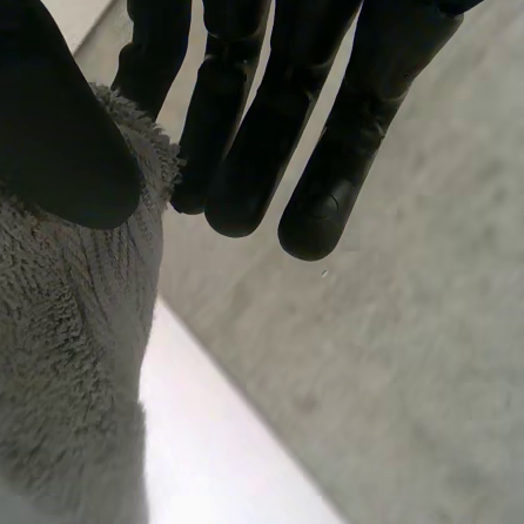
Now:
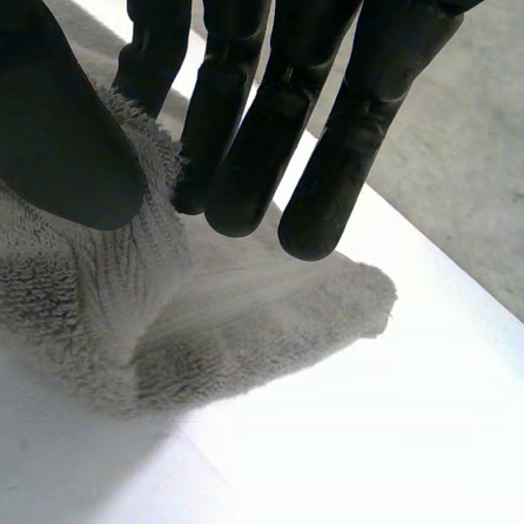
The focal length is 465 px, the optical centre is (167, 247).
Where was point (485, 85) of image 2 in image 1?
[405, 402]
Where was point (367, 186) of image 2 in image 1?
[303, 475]
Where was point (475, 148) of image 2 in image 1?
[400, 458]
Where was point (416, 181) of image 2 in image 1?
[349, 479]
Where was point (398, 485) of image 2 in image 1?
out of view
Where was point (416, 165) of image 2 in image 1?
[349, 462]
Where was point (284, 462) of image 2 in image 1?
out of view
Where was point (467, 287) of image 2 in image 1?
out of view
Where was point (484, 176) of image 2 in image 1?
[411, 488]
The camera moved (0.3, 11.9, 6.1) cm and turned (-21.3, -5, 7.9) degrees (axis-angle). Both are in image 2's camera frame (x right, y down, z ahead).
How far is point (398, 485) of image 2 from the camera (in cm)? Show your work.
Match in image 1: out of view, so can't triangulate
Estimated depth ~ 23.6 cm
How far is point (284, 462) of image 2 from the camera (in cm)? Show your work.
Match in image 1: out of view, so can't triangulate
Estimated depth ~ 20.7 cm
